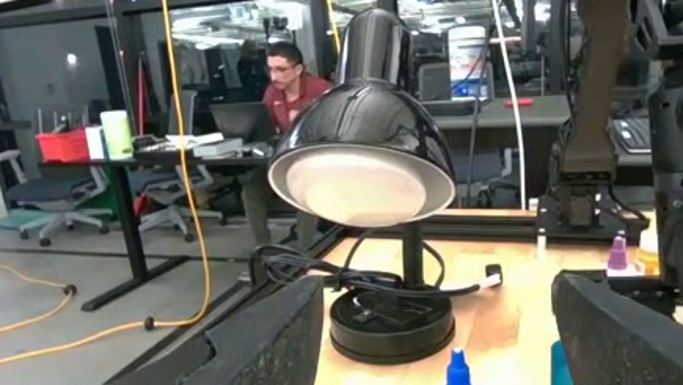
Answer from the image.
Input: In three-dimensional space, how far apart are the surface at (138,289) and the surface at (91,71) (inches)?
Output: The distance is about 77.7 in.
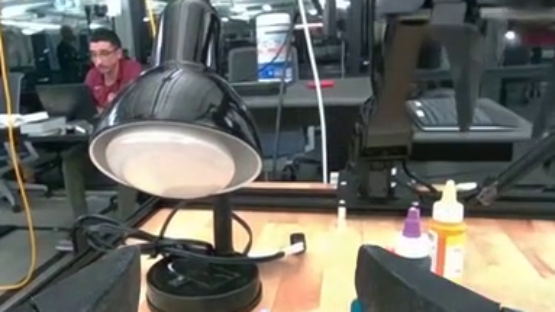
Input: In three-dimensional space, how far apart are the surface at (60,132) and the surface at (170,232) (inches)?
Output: The distance is about 62.2 in.
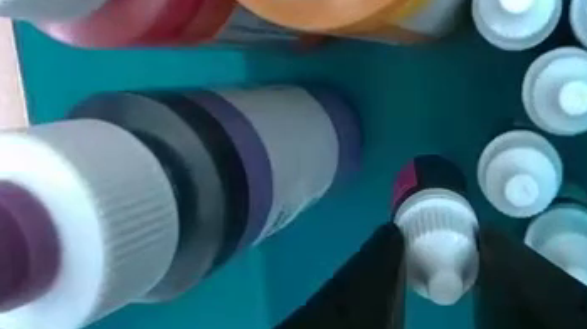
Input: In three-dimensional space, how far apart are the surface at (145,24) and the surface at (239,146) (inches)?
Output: The distance is about 1.0 in.
